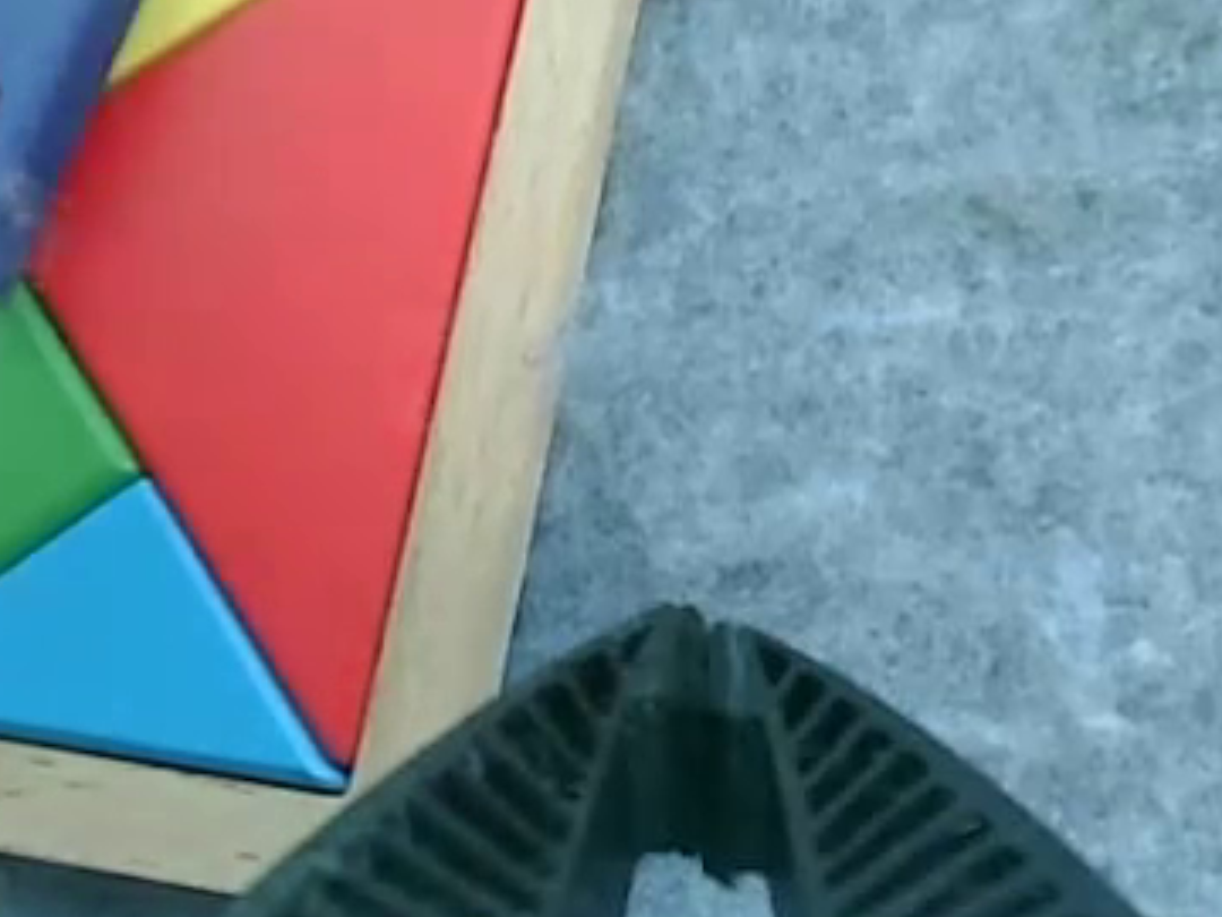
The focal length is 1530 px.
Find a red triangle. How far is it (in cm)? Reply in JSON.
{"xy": [246, 270], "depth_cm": 14.4}
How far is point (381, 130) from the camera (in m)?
0.147
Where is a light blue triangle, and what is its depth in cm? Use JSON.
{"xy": [103, 650], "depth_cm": 13.5}
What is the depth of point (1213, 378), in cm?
14.8
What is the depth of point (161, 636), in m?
0.135
